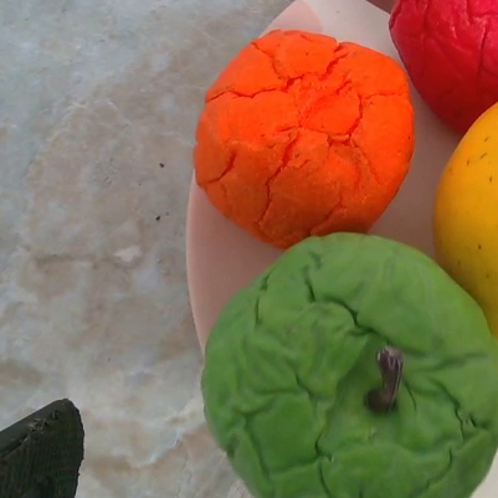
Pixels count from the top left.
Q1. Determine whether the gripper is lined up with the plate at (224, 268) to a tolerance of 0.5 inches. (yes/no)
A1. No.

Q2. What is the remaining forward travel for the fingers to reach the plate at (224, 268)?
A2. The remaining forward travel before the fingers are even with the plate at (224, 268) is 67 millimeters.

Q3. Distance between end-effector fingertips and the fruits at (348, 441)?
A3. The straight-line distance between the gripper tips and the fruits at (348, 441) is 7 millimeters.

